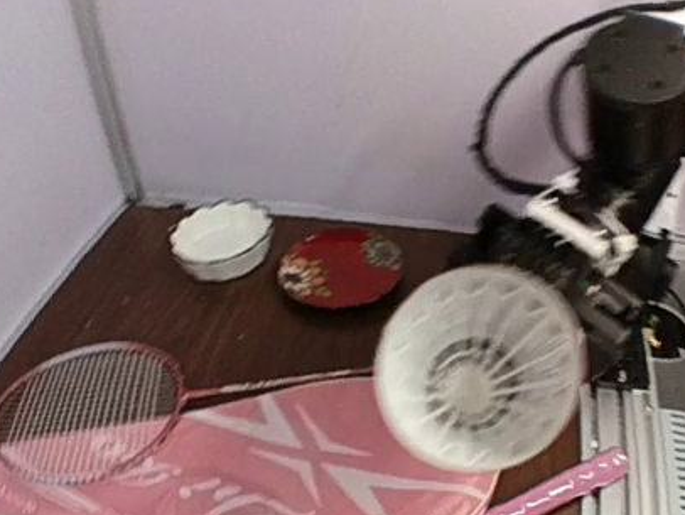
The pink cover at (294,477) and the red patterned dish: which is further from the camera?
red patterned dish

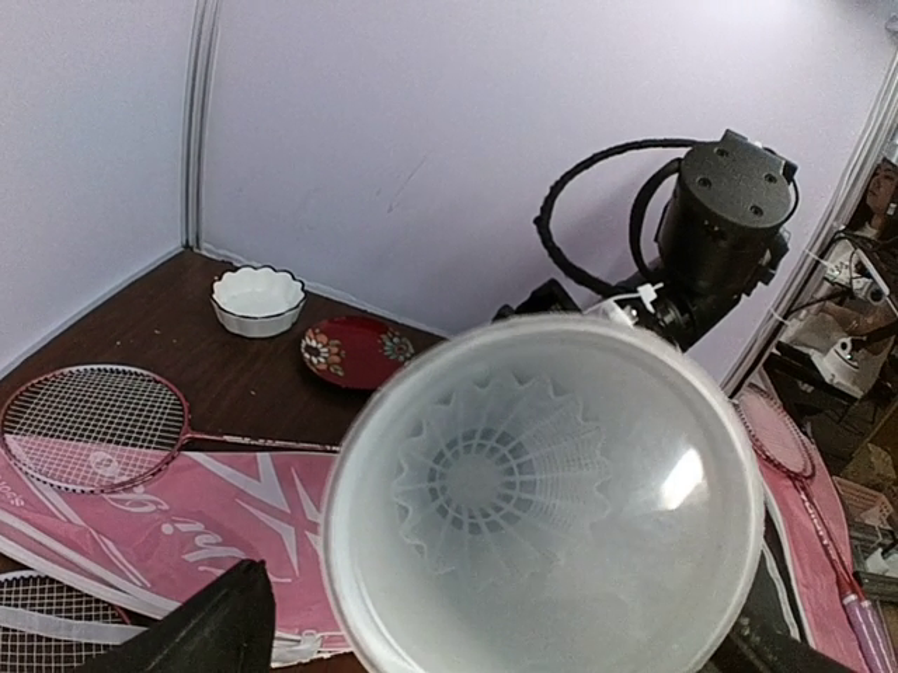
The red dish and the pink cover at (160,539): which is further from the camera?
red dish

